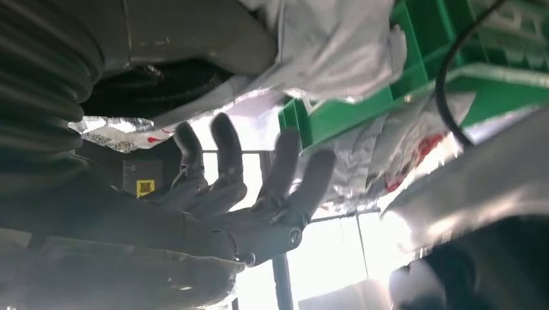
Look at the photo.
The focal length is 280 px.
**Question:** How far is point [322, 254] from me, looking through this camera?
**Answer:** about 9.2ft

**Question:** How far is point [322, 245] from me, looking through this camera?
**Answer:** about 9.3ft

**Question:** How far is point [320, 225] from me, looking through this camera?
**Answer:** about 9.4ft

**Question:** Give the 3D distance separating point [322, 245] and point [320, 225].
**Answer:** about 0.7ft

